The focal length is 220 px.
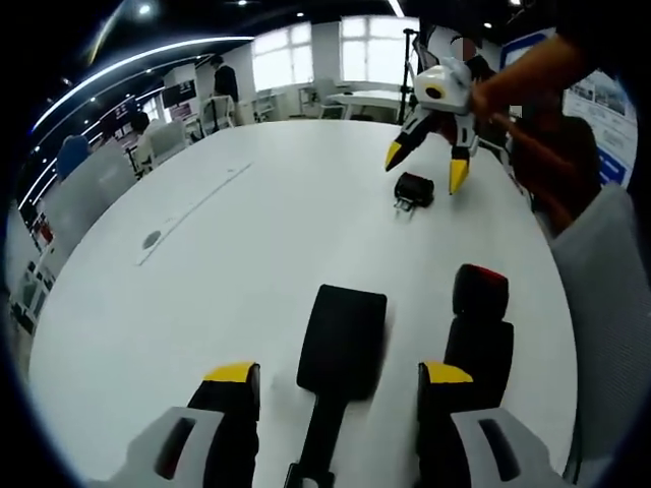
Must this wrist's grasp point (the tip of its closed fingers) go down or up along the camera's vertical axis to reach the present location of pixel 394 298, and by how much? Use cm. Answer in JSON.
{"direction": "up", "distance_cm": 2.7}

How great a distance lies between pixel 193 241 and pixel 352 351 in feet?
0.812

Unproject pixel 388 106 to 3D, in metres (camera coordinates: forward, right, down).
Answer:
(1.359, 0.422, -1.248)

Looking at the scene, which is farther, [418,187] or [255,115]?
[255,115]

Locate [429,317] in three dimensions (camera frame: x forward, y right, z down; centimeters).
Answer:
(16.3, 7.8, 4.6)

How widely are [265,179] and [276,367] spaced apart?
30.5 centimetres

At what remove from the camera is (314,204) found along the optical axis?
0.275 metres

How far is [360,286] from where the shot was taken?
188mm

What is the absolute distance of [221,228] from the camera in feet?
0.844

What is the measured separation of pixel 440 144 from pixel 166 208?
2.173 feet

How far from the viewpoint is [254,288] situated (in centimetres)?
19.1

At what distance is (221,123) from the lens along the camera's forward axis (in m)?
2.005

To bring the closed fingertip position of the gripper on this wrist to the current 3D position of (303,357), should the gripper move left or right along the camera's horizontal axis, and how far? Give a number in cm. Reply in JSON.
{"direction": "left", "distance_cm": 2.3}

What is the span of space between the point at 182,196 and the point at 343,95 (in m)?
1.965

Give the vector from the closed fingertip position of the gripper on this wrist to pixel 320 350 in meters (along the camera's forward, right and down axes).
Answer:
(0.010, -0.012, -0.004)

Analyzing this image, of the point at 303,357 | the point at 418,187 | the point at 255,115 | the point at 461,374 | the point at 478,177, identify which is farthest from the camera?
the point at 255,115

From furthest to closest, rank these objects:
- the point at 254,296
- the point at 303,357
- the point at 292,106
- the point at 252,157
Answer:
the point at 292,106 → the point at 252,157 → the point at 254,296 → the point at 303,357

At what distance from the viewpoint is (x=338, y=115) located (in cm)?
182.0

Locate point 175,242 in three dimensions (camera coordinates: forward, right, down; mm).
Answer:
(247, -229, -28)

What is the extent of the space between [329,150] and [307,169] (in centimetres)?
10.0

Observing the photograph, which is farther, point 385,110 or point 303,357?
point 385,110

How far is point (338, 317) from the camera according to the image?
0.138m

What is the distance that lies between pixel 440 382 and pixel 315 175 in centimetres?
33.4

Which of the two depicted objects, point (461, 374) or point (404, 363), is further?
point (404, 363)

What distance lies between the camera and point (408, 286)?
18.5 cm

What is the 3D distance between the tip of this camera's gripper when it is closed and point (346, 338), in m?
0.018

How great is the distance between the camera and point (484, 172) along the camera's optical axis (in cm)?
35.7
